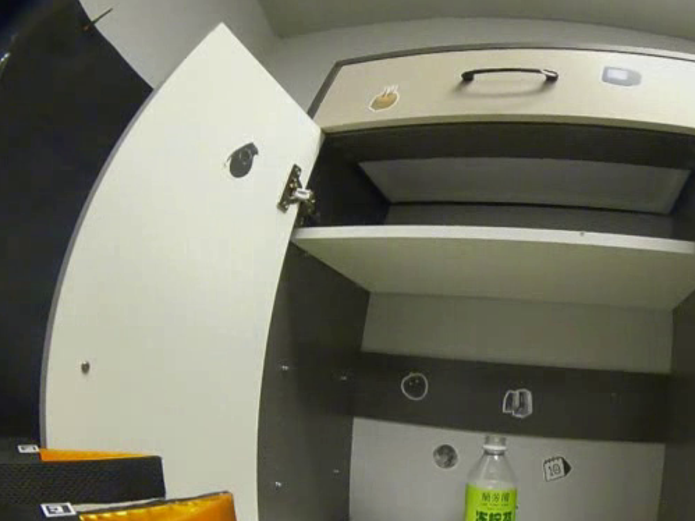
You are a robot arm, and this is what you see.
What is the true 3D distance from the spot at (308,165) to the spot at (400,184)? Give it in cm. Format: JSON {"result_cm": 20.3}
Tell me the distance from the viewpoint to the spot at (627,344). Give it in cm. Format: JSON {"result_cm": 50.0}
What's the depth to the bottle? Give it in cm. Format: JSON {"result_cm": 39.1}
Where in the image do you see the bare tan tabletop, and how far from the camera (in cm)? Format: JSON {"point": null, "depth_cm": null}
